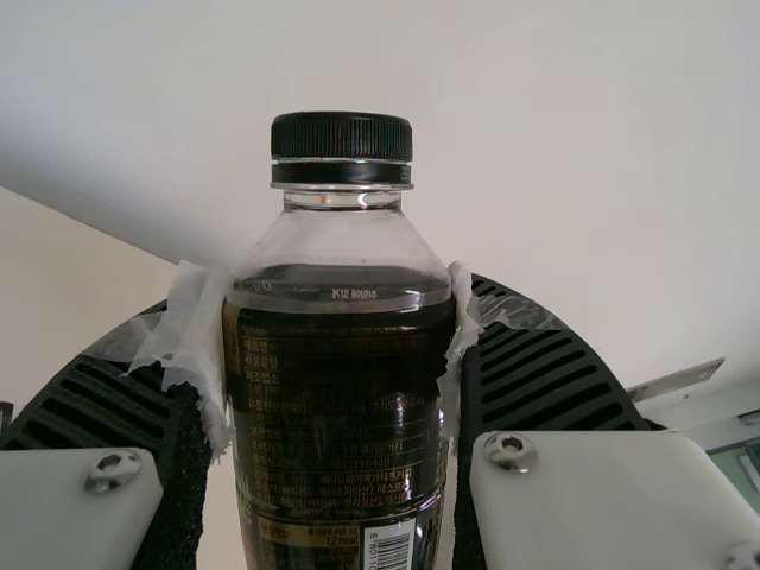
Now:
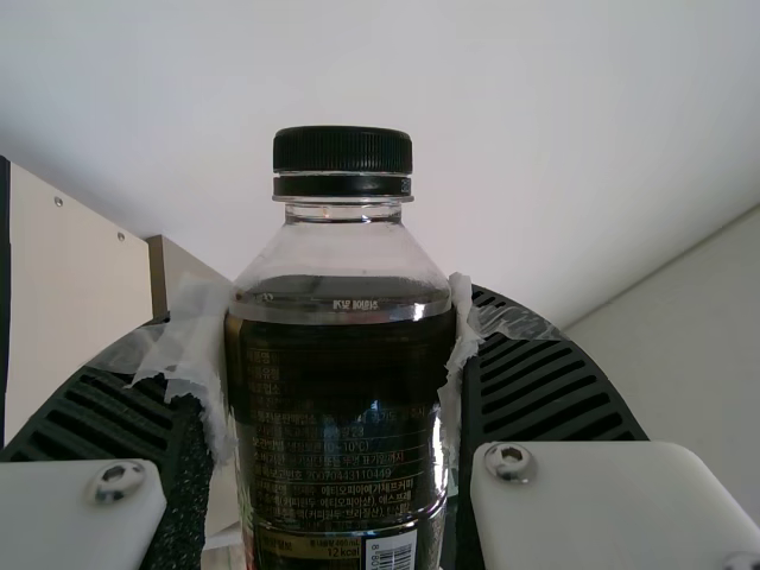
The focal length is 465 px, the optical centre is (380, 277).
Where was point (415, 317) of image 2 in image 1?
moved
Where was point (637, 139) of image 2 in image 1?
out of view
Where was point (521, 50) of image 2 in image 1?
[725, 132]
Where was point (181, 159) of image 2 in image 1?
hidden
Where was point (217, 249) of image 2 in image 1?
hidden
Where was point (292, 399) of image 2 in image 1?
on the gripper
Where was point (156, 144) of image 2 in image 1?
hidden
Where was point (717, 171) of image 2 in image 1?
out of view
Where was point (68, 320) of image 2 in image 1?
hidden
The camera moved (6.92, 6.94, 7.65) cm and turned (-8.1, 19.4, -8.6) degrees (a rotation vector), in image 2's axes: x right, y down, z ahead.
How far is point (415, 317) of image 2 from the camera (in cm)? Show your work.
Same point in image 1: it moved, so can't triangulate
Estimated depth ≈ 9.8 cm
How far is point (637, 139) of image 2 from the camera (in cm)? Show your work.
Same point in image 1: out of view, so can't triangulate
Estimated depth ≈ 75.5 cm
